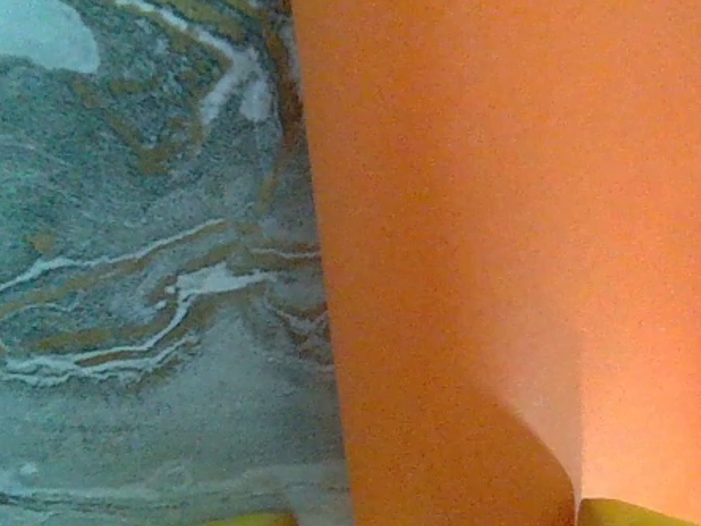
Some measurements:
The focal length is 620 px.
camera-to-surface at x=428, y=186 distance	0.07 m
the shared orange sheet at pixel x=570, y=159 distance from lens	0.08 m
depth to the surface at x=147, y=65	0.07 m
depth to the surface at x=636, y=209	0.08 m
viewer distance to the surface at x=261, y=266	0.08 m
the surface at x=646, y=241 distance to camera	0.09 m
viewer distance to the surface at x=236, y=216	0.08 m
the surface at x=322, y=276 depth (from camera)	0.08 m
